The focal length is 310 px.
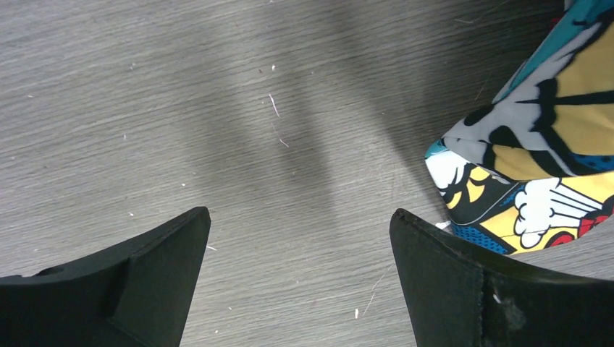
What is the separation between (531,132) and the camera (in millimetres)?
104

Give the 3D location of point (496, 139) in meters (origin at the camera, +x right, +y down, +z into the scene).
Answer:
(0.076, -0.015, 0.122)

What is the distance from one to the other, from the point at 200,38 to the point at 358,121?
119mm

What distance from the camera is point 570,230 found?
0.221m

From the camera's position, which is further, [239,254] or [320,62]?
[239,254]

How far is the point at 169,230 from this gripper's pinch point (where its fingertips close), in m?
0.059

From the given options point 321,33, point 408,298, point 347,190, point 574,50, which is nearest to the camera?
point 574,50

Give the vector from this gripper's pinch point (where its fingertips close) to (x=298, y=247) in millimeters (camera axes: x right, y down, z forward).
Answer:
(0, 34, 84)

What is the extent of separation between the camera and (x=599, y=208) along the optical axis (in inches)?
8.54

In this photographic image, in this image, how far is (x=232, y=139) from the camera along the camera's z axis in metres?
0.217

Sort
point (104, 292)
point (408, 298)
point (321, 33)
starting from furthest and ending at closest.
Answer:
point (321, 33) > point (408, 298) > point (104, 292)

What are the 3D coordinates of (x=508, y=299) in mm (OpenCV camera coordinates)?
(42, 25, 64)

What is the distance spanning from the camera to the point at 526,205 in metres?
0.215

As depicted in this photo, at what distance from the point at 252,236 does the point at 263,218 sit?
1.6 centimetres

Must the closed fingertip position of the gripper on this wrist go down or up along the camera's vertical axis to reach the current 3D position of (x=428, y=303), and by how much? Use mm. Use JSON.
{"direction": "down", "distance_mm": 25}

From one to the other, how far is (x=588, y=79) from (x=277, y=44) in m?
0.167

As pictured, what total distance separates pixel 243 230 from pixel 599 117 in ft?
0.654

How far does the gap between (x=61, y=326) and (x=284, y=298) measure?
0.638ft

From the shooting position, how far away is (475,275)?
7.6cm

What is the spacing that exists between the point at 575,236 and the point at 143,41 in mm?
330

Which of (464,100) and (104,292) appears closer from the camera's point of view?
(104,292)

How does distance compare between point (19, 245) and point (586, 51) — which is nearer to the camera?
point (586, 51)

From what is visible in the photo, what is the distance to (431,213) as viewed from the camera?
231 mm

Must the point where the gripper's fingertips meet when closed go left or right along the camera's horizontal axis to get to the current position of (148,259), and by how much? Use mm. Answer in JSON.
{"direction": "left", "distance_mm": 43}

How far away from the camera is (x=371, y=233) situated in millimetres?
233

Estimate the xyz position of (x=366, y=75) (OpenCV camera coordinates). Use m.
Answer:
(0.042, -0.069, 0.212)

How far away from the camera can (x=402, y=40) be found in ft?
0.683
